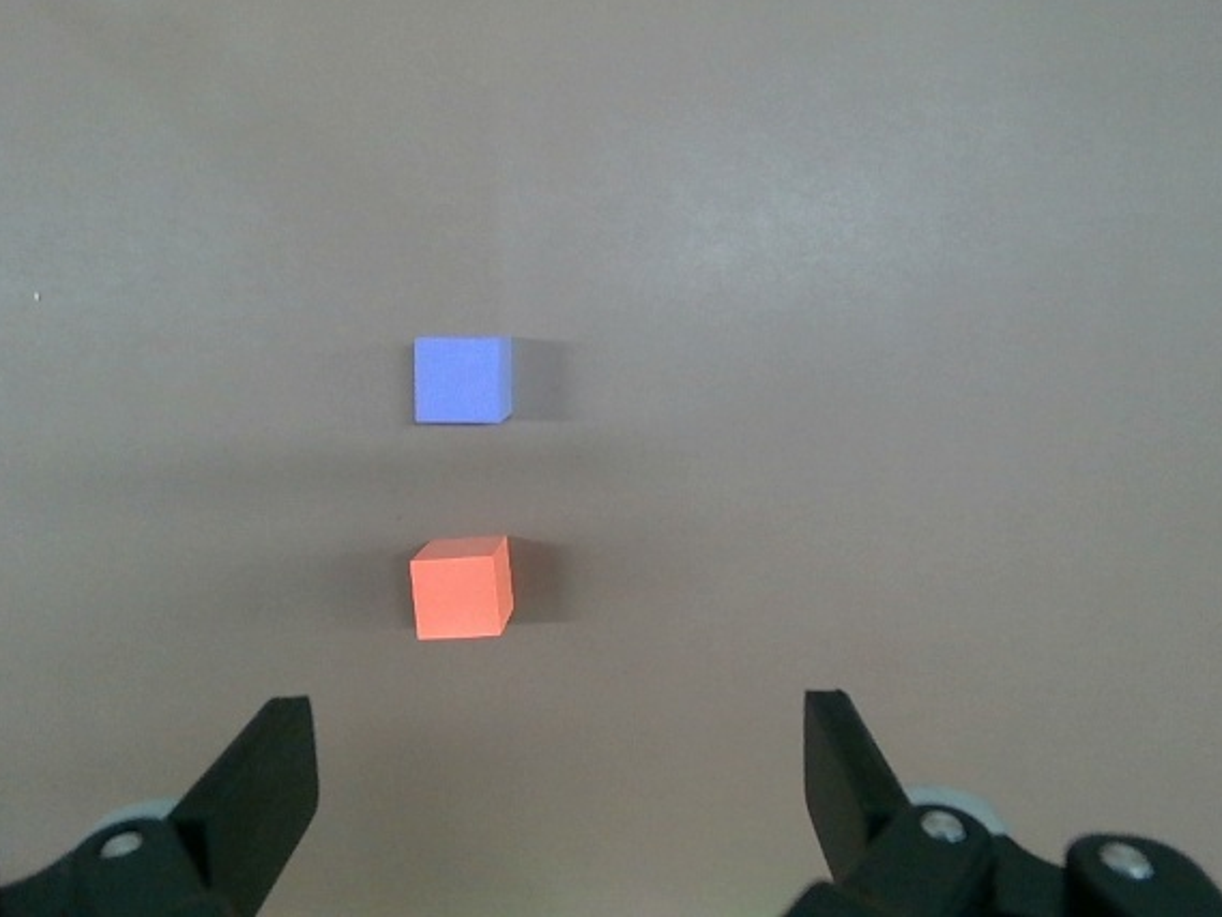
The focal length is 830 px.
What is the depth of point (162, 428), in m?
0.67
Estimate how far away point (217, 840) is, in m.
0.12
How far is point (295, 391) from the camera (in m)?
0.66
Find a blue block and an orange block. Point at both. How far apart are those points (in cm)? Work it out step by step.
Blue block: pixel (464, 374), depth ≈ 58.9 cm
Orange block: pixel (460, 574), depth ≈ 60.2 cm
Offset in the image plane ≈ 14.4 cm
Depth offset = 60.2 - 58.9 = 1.3 cm
Total distance = √(offset in the image plane² + depth offset²) = √(14.4² + 1.3²) = 14.5 cm
